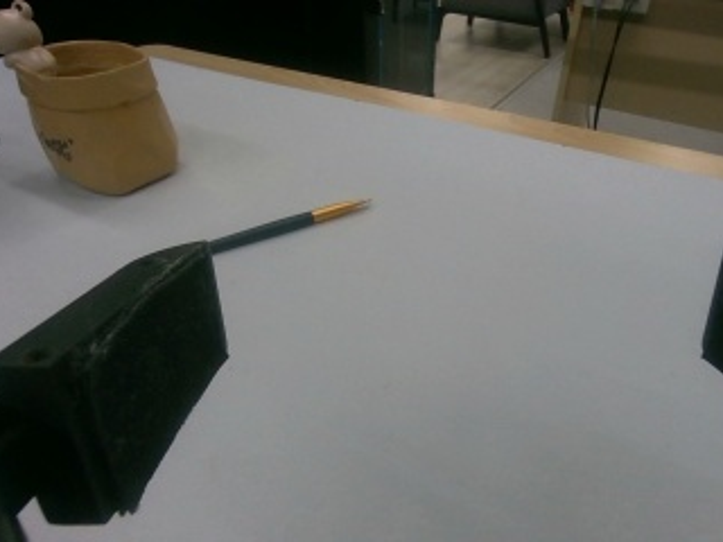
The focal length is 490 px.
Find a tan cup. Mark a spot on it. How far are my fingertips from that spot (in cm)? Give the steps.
Where the fingertips would meet: at (467, 299), depth ~ 11.2 cm
Tan cup: at (98, 111), depth ~ 28.8 cm
Forward = object depth - fingertip depth = 28.8 - 11.2 = 17.6 cm
Right of the fingertips ~ -20.4 cm
Down from the fingertips ~ -10.1 cm
Distance = sqrt(forward**2 + right**2 + down**2) = sqrt(17.6**2 + (-20.4)**2 + (-10.1)**2) = 28.8 cm
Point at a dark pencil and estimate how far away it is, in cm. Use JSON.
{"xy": [301, 220], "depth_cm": 29.7}
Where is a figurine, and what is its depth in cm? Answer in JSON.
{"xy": [12, 30], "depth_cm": 27.7}
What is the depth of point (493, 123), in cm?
50.1
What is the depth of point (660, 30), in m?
1.32
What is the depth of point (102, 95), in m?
0.28
